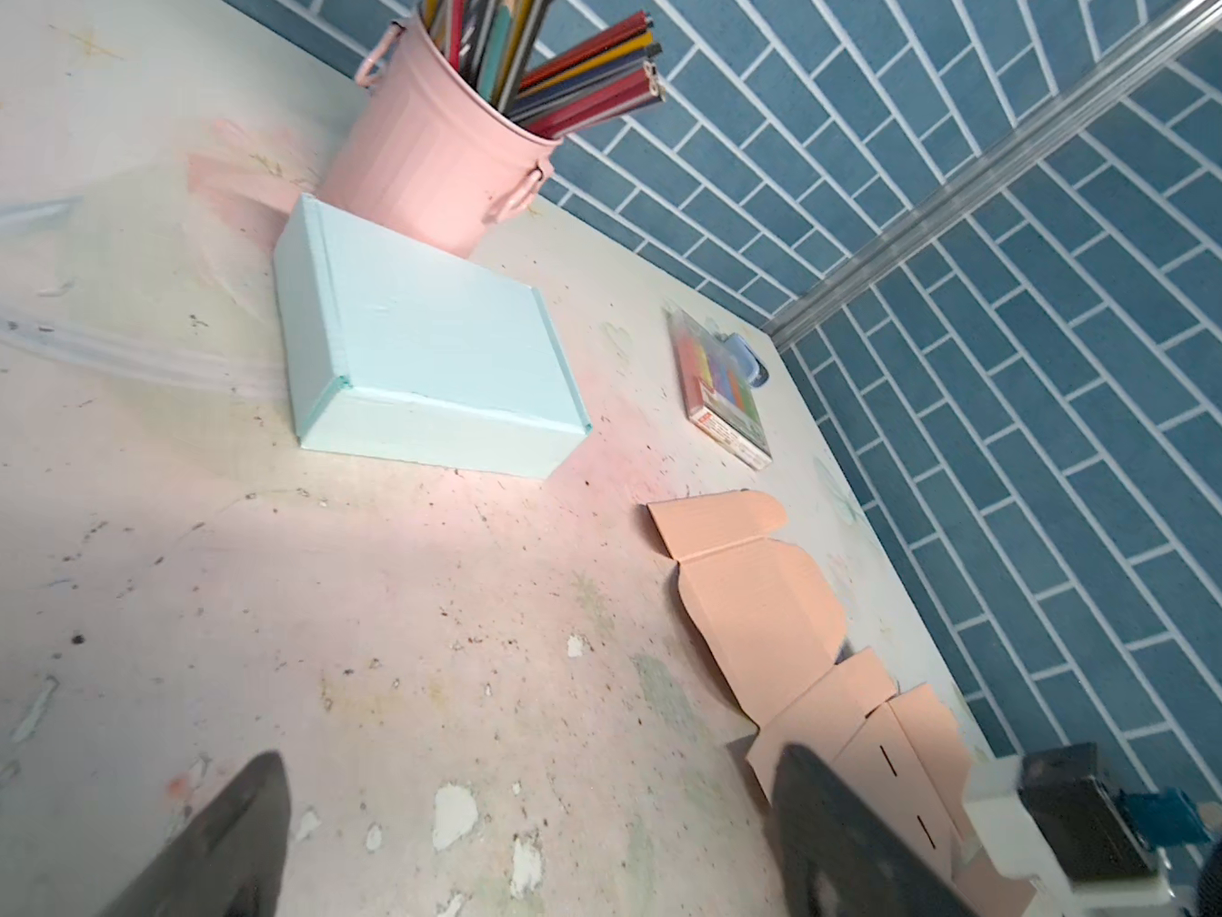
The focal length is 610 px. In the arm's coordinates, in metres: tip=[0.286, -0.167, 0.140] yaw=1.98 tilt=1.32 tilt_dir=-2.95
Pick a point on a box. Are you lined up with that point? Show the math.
Box: at (431, 373)
Where the gripper would land, going straight down: (204, 908)
Gap right in the picture ≈ 0.023 m
Gap up in the picture ≈ 0.182 m
Picture right, in the arm's axes = (cos(yaw), sin(yaw)) = (cos(1.98), sin(1.98)) = (-0.398, 0.917)
Picture up, in the arm's axes = (-sin(yaw), cos(yaw)) = (-0.917, -0.398)
Move = gap right * picture right + gap up * picture up = 0.023 * (-0.398, 0.917) + 0.182 * (-0.917, -0.398) = (-0.176, -0.051) m
Goal = tip + move = (0.286, -0.167) + (-0.176, -0.051) = (0.110, -0.218) m
Distance to move = sqrt((-0.176)^2 + (-0.051)^2) = 0.183 m
Lined up (within 0.02 m)? 0.183 >= 0.02, so no
